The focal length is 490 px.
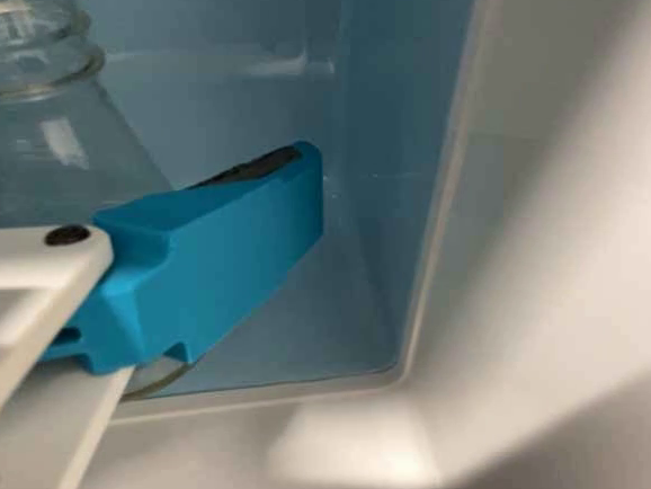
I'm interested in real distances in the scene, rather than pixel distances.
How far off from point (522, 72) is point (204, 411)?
0.147 meters

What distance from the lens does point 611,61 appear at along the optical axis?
0.239ft

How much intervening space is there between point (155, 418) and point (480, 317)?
12.0 cm

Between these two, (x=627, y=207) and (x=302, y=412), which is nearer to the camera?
(x=627, y=207)

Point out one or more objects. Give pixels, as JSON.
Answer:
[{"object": "flask", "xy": [30, 152]}]

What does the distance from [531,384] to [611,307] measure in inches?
1.23

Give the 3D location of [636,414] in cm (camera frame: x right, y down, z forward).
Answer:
(4.6, 2.5, 7.4)

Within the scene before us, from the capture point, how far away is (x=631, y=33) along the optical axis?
2.70 inches

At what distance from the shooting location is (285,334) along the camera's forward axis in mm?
202

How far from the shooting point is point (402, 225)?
0.550 ft

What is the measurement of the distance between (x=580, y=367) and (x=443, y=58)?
0.081 m

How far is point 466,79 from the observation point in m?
0.115

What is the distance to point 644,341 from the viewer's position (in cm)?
7.0

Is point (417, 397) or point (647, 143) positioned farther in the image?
point (417, 397)

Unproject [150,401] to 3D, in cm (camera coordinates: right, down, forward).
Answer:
(-6.4, 5.7, 17.8)

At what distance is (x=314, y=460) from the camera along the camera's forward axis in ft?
0.542

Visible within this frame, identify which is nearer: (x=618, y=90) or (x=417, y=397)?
(x=618, y=90)

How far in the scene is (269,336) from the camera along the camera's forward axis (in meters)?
0.201
